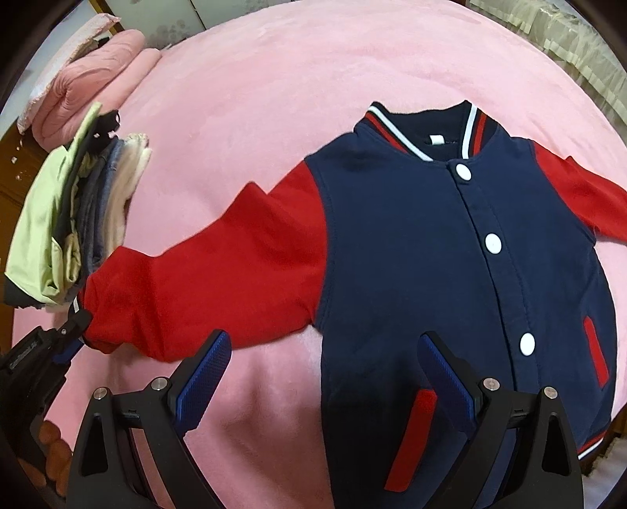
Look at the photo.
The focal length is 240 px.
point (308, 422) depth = 16.4 centimeters
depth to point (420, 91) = 24.9 centimeters
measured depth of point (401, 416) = 14.1 centimeters
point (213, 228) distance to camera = 22.5 centimeters
